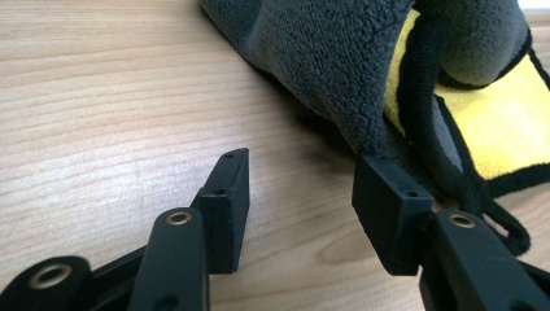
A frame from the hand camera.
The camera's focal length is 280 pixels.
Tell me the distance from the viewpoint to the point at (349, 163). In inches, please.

6 in.

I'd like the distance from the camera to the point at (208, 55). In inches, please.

6 in.

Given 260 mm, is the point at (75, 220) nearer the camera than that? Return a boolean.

True

